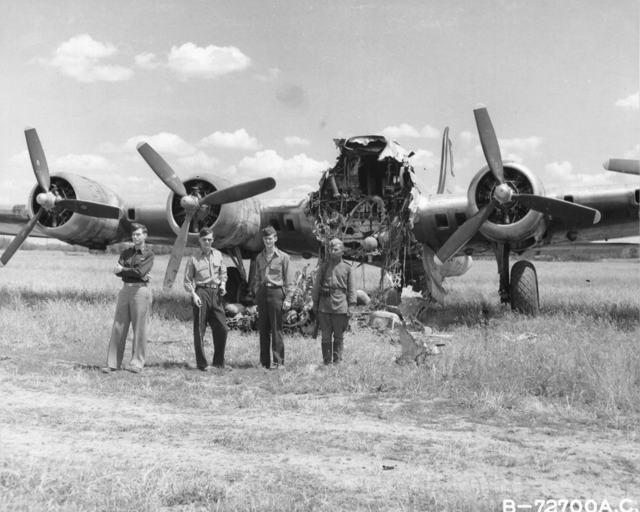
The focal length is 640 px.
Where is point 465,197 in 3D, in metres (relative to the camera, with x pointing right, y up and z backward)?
(3.01, 1.21, -13.13)

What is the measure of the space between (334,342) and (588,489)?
4797 mm

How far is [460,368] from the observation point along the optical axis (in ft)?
24.4

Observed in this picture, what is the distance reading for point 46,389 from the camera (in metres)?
6.75

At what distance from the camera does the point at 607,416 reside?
18.5ft

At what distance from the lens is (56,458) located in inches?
168

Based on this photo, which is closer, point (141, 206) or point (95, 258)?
point (141, 206)

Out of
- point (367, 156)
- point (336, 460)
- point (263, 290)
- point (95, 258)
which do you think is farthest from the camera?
point (95, 258)

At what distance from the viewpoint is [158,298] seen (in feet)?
55.9

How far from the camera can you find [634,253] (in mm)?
56406

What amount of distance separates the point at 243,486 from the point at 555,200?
8.99m

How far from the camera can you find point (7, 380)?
7.18 metres

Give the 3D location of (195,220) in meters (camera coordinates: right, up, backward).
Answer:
(-2.46, 0.70, -12.53)

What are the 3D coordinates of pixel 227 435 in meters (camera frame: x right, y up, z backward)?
(-0.73, -1.42, -5.05)

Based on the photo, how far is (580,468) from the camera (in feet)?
14.2

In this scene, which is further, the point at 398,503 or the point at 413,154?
the point at 413,154

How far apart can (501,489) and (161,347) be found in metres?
6.95

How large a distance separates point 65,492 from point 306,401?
313 cm

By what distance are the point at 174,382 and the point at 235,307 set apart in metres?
5.71

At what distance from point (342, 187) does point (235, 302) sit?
3843 millimetres

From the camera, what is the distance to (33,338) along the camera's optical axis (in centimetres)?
1022

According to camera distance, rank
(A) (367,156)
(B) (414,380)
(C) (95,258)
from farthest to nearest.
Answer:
(C) (95,258)
(A) (367,156)
(B) (414,380)

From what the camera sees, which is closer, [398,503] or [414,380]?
[398,503]
